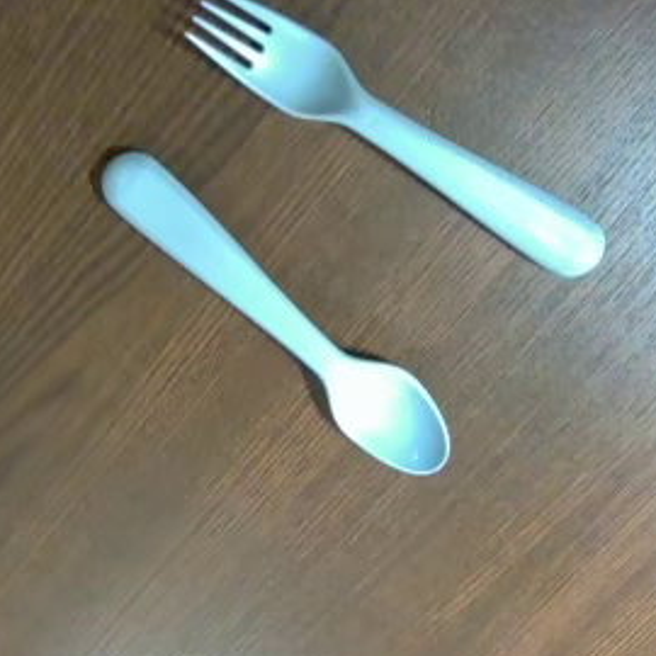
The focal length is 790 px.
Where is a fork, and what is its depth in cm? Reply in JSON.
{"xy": [258, 44], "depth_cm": 25.0}
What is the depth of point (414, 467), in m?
0.297
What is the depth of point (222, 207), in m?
0.272
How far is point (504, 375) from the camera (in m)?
0.296
